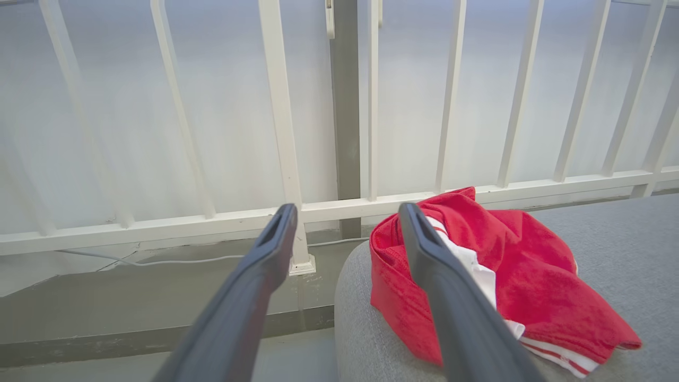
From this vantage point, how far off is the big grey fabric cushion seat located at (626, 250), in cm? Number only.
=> 29
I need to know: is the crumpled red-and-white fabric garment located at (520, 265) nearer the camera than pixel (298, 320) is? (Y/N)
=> Y
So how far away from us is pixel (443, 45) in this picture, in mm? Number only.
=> 788
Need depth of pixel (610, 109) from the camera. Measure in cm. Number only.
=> 91
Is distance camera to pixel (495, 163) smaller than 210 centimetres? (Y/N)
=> Y
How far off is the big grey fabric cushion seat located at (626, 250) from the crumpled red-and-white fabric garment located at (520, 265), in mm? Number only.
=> 192
